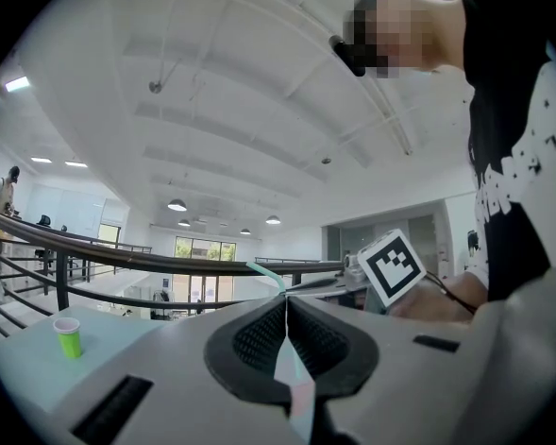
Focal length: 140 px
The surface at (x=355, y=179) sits 398.0 cm from the camera.
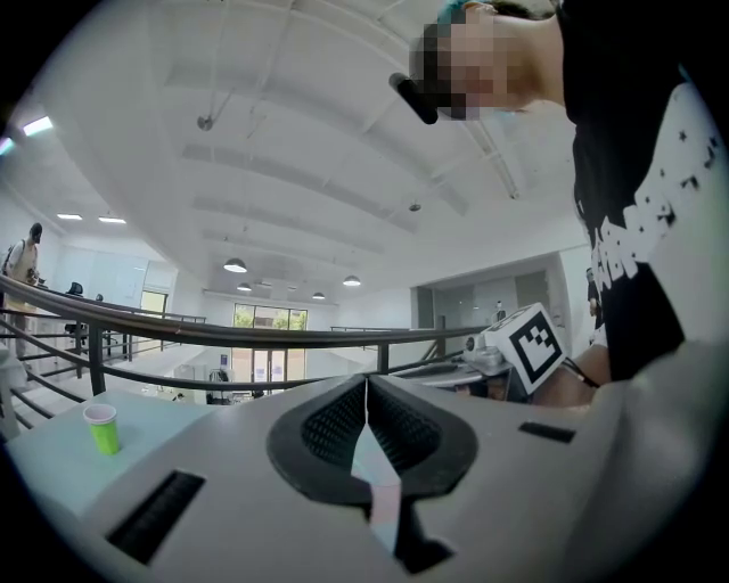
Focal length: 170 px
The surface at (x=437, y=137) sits 202.0 cm from the camera.
